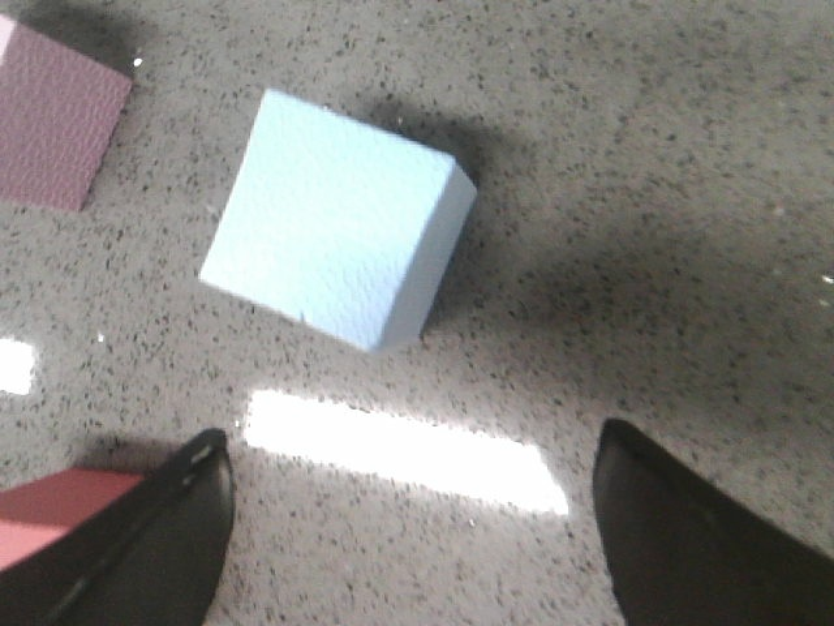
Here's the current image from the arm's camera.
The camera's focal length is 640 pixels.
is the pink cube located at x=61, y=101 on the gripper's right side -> No
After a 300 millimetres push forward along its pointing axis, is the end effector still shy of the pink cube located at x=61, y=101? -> No
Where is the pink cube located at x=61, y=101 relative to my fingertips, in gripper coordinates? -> 129 millimetres to the left, 55 millimetres up and 142 millimetres forward
